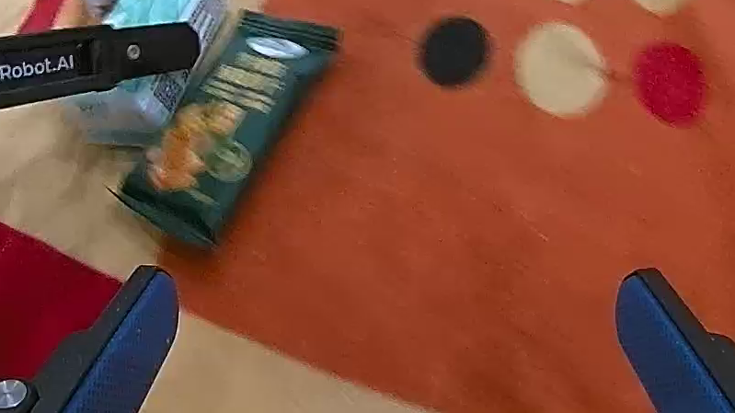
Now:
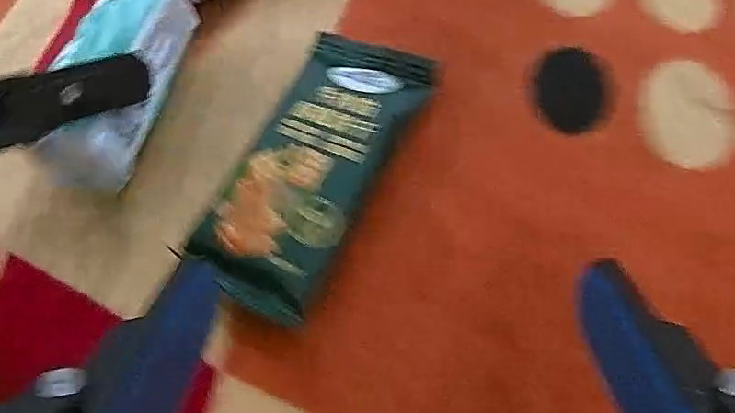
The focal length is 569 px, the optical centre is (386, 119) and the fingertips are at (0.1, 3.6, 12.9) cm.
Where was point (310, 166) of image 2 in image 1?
[227, 117]
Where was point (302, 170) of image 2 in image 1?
[220, 120]
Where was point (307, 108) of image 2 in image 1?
[228, 70]
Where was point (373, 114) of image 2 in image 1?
[281, 74]
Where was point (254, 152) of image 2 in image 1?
[182, 107]
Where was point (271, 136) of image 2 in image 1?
[197, 94]
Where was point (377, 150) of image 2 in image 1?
[283, 103]
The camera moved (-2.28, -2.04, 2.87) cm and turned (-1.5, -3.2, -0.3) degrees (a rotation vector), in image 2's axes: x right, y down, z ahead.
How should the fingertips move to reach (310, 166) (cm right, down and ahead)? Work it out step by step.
Match in image 1: (227, 117)
Lens distortion: small
Without the rotation = (227, 117) rotated by (1.5, 3.2, 0.3) degrees = (261, 101)
Parallax in y = 101 - 166 = -65 px
Pixels from centre = 101 - 119 = -18 px
Depth = (focal length * move down - pixels from centre * move ahead) / parallax = (569 * (-2.04) - (-18) * 2.87) / (-65) = (-1160.76 - (-51.66)) / (-65) = -1109.1 / (-65) = 17.1 cm
Right of the camera = (x - centre x) * depth / focal length = (310 - 386) * 17.1 / 569 = -2.3 cm
Down from the camera = (y - centre y) * depth / focal length = (166 - 119) * 17.1 / 569 = 1.4 cm
Offset = (right, down, depth) - fingertips = (-2.3, 1.4, 17.1) - (0.1, 3.6, 12.9) = (-2.4, -2.2, 4.2) cm
Between the fingers? no
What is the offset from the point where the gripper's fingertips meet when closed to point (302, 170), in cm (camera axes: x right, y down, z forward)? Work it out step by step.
Match in image 1: (220, 120)
Lens distortion: small
Without the rotation = (220, 120) rotated by (1.5, 3.2, 0.3) degrees = (254, 104)
Parallax in y = 104 - 170 = -66 px
Pixels from centre = 104 - 119 = -15 px
Depth = (focal length * move down - pixels from centre * move ahead) / parallax = (569 * (-2.04) - (-15) * 2.87) / (-66) = (-1160.76 - (-43.05)) / (-66) = -1117.71 / (-66) = 16.9 cm
Right of the camera = (x - centre x) * depth / focal length = (302 - 386) * 16.9 / 569 = -2.5 cm
Down from the camera = (y - centre y) * depth / focal length = (170 - 119) * 16.9 / 569 = 1.5 cm
Offset = (right, down, depth) - fingertips = (-2.5, 1.5, 16.9) - (0.1, 3.6, 12.9) = (-2.6, -2.1, 4.0) cm
Between the fingers? no
